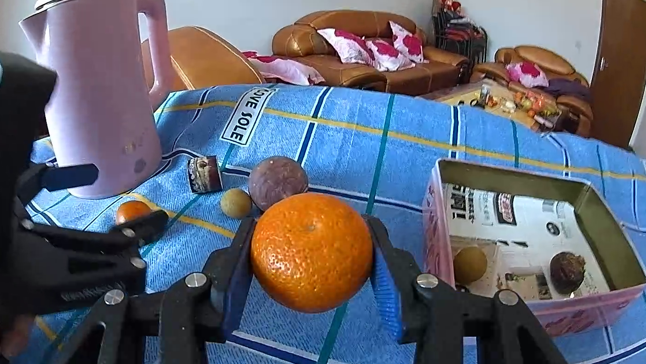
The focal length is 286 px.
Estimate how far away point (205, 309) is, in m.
0.065
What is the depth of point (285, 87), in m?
0.348
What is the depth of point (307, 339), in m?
0.136
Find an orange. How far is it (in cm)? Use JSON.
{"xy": [311, 252], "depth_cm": 8.7}
